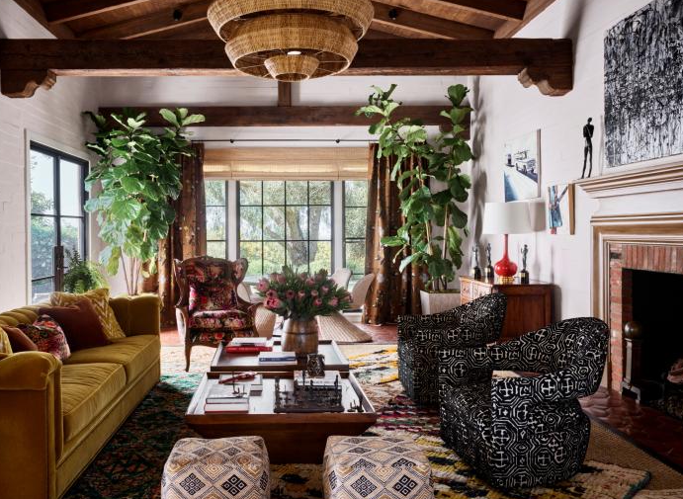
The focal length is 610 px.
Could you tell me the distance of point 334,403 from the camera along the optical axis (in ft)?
9.90

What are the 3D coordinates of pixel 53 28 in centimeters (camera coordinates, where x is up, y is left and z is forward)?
(206, 267, 549)

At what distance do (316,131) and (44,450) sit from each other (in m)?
6.05

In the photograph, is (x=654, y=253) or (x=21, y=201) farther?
(x=21, y=201)

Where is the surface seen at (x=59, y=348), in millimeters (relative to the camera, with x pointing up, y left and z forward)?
(-595, 1697, 3584)

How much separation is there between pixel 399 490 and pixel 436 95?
20.5ft

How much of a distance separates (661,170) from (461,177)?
3.32 metres

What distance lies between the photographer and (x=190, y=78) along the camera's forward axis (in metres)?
7.38

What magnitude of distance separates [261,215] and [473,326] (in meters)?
4.60

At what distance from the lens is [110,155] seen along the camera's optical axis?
6551 millimetres

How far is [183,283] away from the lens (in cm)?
573

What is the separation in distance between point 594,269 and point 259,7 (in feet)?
10.8

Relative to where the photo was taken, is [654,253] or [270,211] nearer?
[654,253]

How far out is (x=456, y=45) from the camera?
5097mm

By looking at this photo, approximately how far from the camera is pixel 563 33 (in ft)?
17.1

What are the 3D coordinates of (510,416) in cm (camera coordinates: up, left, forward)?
(-75, -76, 282)

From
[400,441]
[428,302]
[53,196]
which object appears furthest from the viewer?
[428,302]

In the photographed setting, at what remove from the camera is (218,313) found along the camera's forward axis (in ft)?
17.9

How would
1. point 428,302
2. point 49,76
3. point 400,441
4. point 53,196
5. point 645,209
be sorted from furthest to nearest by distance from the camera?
point 428,302, point 53,196, point 49,76, point 645,209, point 400,441

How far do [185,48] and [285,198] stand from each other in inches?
141

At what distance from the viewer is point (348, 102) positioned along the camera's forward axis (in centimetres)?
762

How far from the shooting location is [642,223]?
4.09 meters

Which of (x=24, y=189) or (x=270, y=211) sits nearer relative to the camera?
(x=24, y=189)
